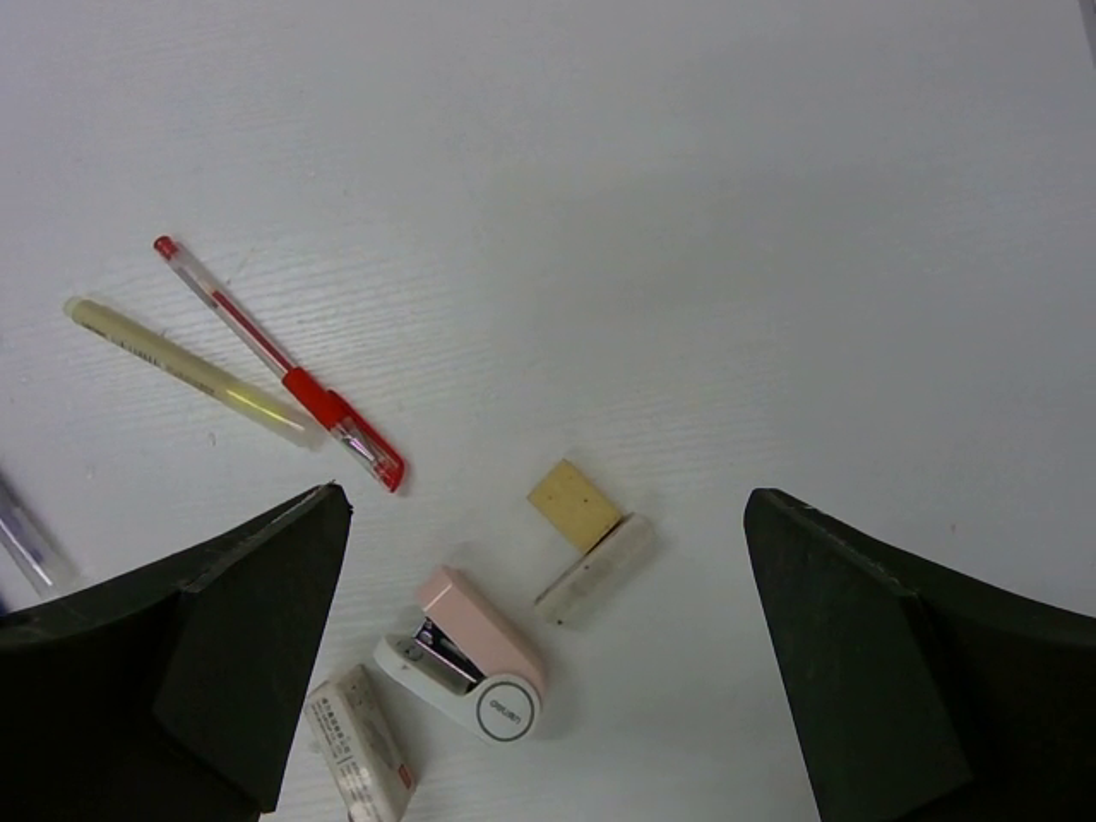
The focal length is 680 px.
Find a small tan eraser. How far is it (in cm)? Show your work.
Location: (569, 500)
Edges: (545, 477), (604, 536)
Size in pixels = √((604 − 545)² + (536 − 477)²) = 83 px
True size ≈ 3.2 cm
Depth = focal length × true size / size in pixels = 680 × 3.2 / 83 = 26.2 cm
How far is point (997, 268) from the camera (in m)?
0.277
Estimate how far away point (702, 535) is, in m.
0.269
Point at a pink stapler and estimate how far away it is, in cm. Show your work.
Location: (466, 660)
Edges: (423, 623), (540, 708)
Size in pixels = √((540 − 423)² + (708 − 623)²) = 145 px
True size ≈ 5.2 cm
Depth = focal length × true size / size in pixels = 680 × 5.2 / 145 = 24.4 cm
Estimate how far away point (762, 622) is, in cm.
26.5
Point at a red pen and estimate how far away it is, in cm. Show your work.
Location: (333, 411)
Edges: (159, 238), (401, 480)
Size in pixels = √((401 − 159)² + (480 − 238)²) = 342 px
True size ≈ 14.7 cm
Depth = focal length × true size / size in pixels = 680 × 14.7 / 342 = 29.2 cm
